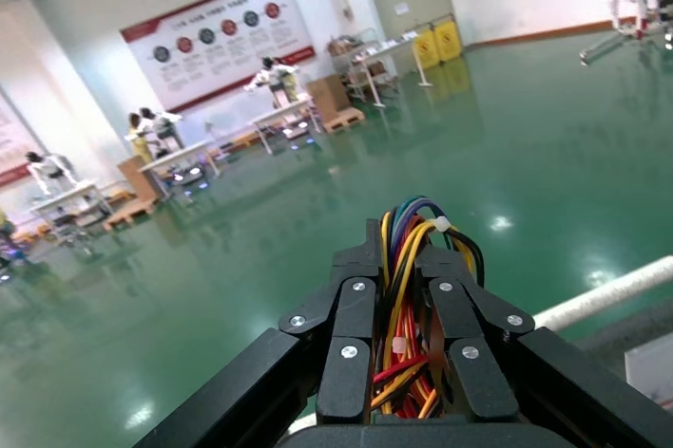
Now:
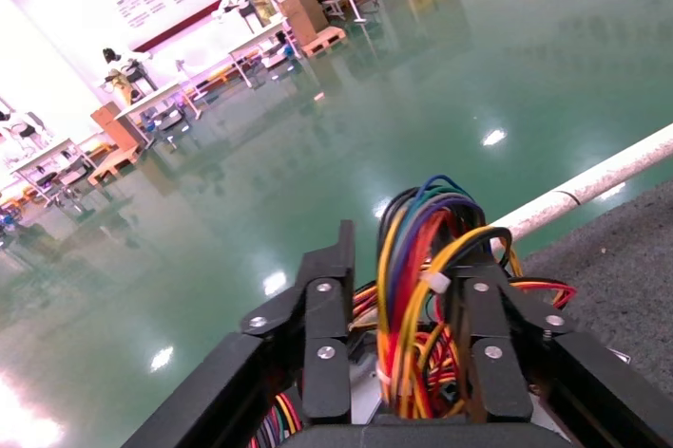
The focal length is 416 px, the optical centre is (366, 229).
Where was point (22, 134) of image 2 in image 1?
[50, 175]
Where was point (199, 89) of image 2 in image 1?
[222, 150]
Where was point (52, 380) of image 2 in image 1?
[27, 428]
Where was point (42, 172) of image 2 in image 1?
[60, 212]
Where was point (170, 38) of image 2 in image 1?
[203, 103]
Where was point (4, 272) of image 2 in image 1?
[2, 307]
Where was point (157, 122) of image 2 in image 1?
[178, 178]
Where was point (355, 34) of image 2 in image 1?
[374, 117]
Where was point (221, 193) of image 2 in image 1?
[227, 249]
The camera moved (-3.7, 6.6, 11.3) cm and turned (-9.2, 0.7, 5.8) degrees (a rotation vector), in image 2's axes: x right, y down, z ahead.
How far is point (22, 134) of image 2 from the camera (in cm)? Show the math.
In image 1: (50, 175)
Lens distortion: small
Corrected for the turn = (50, 175) rotated by (9.2, -0.7, -5.8) degrees = (25, 139)
Shift in y = 139 - 134 = 5 px, too small to triangulate
Depth by eye ≈ 642.3 cm
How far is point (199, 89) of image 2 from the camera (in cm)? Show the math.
In image 1: (222, 150)
Lens distortion: small
Corrected for the turn = (222, 150) rotated by (9.2, -0.7, -5.8) degrees = (199, 94)
Shift in y = 94 - 89 = 5 px, too small to triangulate
Depth by eye ≈ 850.1 cm
